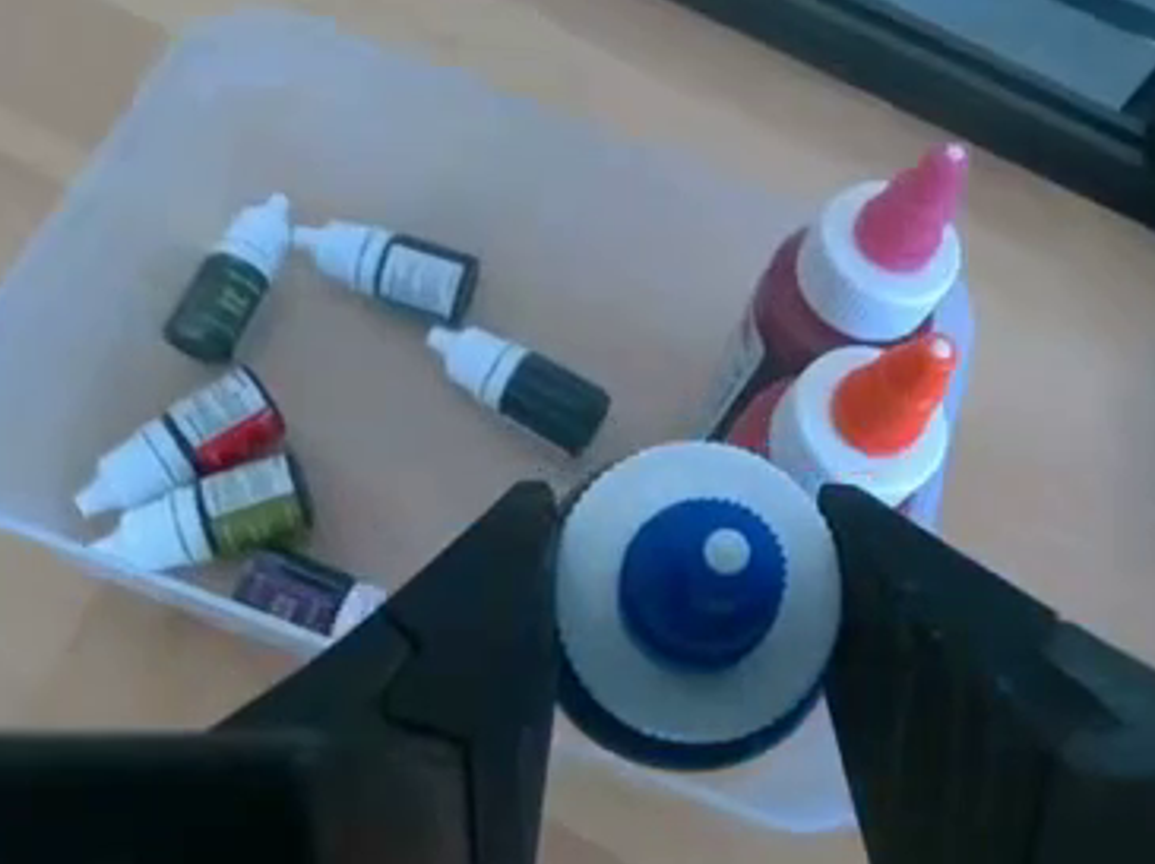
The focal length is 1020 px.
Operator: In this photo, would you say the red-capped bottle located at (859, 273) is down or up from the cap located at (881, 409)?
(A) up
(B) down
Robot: A
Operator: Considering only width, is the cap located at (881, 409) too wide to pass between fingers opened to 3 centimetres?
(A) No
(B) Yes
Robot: A
